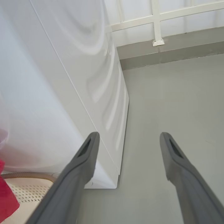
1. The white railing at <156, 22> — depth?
About 84.8 cm
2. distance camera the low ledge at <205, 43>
About 79.6 cm
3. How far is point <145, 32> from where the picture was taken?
About 95.5 cm
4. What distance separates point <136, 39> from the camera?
About 99.9 cm
